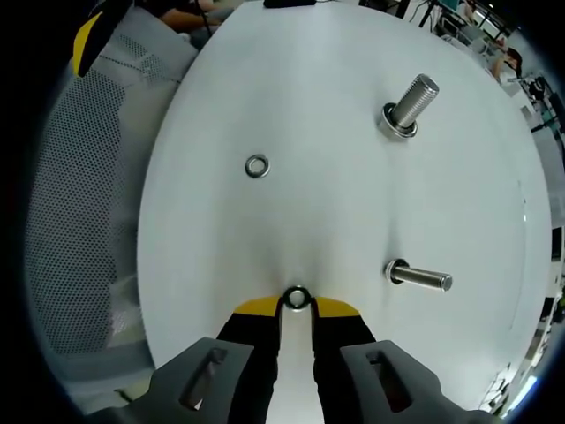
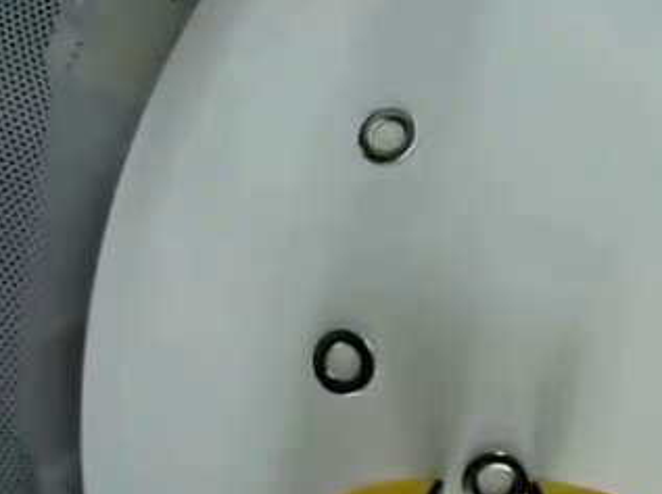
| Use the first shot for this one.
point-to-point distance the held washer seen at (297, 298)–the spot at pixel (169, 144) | 17.4 cm. |
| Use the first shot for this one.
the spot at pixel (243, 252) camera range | 12.6 cm. |
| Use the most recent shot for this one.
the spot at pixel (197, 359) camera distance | 14.3 cm. |
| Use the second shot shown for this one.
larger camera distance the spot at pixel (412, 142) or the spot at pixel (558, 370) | The spot at pixel (412, 142). |
